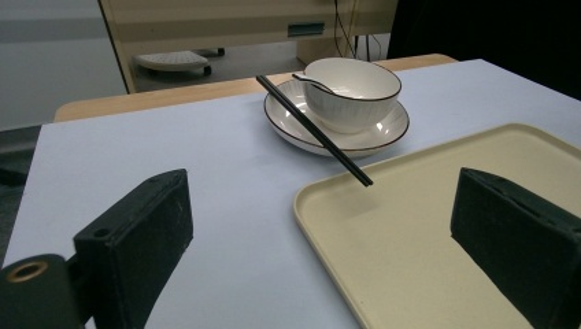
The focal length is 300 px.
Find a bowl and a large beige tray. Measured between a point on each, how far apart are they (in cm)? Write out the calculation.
Bowl: at (350, 108), depth: about 31.6 cm
Large beige tray: at (413, 284), depth: about 22.9 cm
Difference across the image: about 15.5 cm
Depth difference = 31.6 - 22.9 = 8.7 cm
Distance = sqrt(difference across the image^2 + depth difference^2) = sqrt(15.5^2 + 8.7^2) = 17.8 cm
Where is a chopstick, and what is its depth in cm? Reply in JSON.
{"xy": [354, 167], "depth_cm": 27.7}
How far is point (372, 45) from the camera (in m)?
2.15
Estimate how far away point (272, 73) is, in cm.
191.2
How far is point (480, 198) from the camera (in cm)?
8.1
